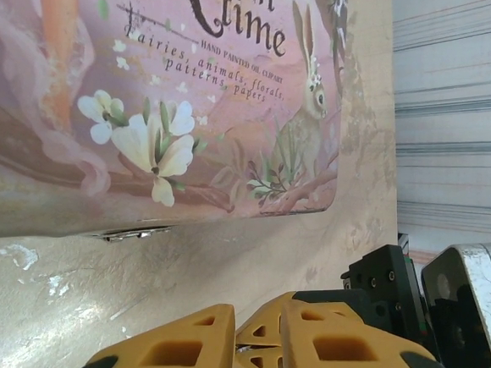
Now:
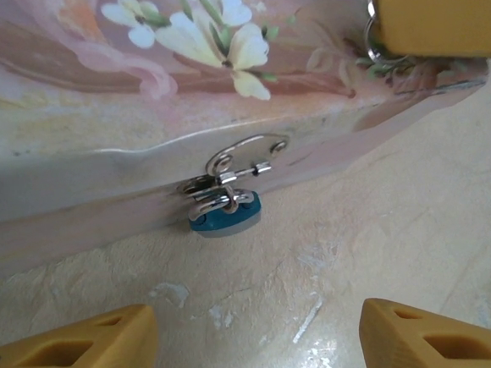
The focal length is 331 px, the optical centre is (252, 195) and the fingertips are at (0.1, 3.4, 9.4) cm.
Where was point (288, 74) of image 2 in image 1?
[195, 185]
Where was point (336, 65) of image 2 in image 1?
[232, 183]
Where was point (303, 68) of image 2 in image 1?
[208, 183]
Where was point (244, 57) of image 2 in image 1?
[170, 166]
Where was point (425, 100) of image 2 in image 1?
[280, 216]
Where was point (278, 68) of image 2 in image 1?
[191, 179]
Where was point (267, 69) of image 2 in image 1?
[182, 180]
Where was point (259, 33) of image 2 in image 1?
[191, 145]
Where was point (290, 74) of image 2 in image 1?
[197, 186]
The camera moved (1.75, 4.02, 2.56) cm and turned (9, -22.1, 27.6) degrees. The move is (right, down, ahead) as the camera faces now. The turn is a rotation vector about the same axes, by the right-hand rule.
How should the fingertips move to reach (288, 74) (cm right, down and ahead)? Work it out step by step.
Match in image 1: (195, 185)
Lens distortion: small
Without the rotation = (195, 185) rotated by (-9, 22.1, -27.6) degrees = (334, 233)
Shift in y = 233 - 74 = 159 px
Pixels from centre = 233 - 195 = 38 px
Depth = (focal length * move down - pixels from centre * move ahead) / shift = (331 * 4.02 - 38 * 2.56) / 159 = (1330.62 - 97.28) / 159 = 1233.34 / 159 = 7.8 cm
Right of the camera = (x - centre x) * depth / focal length = (288 - 252) * 7.8 / 331 = 0.8 cm
Down from the camera = (y - centre y) * depth / focal length = (74 - 195) * 7.8 / 331 = -2.9 cm
From the fingertips = (right, down, depth) - fingertips = (0.8, -2.9, 7.8) - (0.1, 3.4, 9.4) = (0.7, -6.3, -1.6) cm
Between the fingers? no
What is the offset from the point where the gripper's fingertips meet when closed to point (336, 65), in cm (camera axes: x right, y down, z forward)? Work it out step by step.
Match in image 1: (232, 183)
Lens distortion: small
Without the rotation = (232, 183) rotated by (-9, 22.1, -27.6) degrees = (368, 214)
Shift in y = 214 - 65 = 149 px
Pixels from centre = 214 - 195 = 19 px
Depth = (focal length * move down - pixels from centre * move ahead) / shift = (331 * 4.02 - 19 * 2.56) / 149 = (1330.62 - 48.64) / 149 = 1281.98 / 149 = 8.6 cm
Right of the camera = (x - centre x) * depth / focal length = (336 - 252) * 8.6 / 331 = 2.2 cm
Down from the camera = (y - centre y) * depth / focal length = (65 - 195) * 8.6 / 331 = -3.4 cm
From the fingertips = (right, down, depth) - fingertips = (2.2, -3.4, 8.6) - (0.1, 3.4, 9.4) = (2.1, -6.8, -0.8) cm
Between the fingers? no
